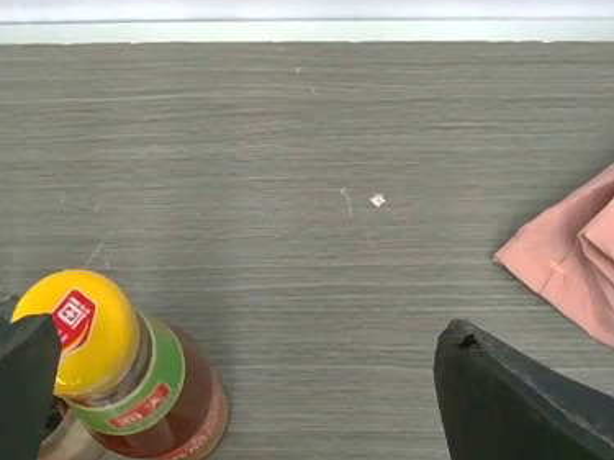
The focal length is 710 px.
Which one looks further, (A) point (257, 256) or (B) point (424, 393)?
(A) point (257, 256)

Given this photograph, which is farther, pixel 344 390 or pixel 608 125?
pixel 608 125

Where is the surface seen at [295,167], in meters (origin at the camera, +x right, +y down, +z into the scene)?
(-0.007, -0.035, 0.407)

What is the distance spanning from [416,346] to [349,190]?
0.094 meters

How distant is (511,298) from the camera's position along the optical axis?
15.00 inches

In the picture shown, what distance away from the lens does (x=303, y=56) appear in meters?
0.434

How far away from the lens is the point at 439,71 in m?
0.432

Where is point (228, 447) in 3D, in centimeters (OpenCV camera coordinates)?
(-4.0, 10.9, 34.9)

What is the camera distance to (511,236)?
39.4cm

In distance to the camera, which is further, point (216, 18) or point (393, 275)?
point (216, 18)

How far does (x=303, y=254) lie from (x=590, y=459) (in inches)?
12.07

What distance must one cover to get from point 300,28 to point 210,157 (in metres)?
0.103

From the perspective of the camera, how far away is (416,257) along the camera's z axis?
388mm

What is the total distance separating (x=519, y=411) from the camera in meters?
0.104

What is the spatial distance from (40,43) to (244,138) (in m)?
0.147

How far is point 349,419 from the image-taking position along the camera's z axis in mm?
356

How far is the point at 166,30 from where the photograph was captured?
439 mm

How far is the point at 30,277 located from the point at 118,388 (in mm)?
210

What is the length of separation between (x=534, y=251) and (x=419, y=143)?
90mm

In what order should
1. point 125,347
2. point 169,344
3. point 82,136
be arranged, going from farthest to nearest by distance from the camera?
point 82,136, point 169,344, point 125,347

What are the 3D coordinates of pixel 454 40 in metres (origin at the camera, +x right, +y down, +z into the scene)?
(0.088, -0.115, 0.440)

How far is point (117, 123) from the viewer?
0.415 m

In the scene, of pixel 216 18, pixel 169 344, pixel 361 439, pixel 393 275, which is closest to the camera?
pixel 169 344
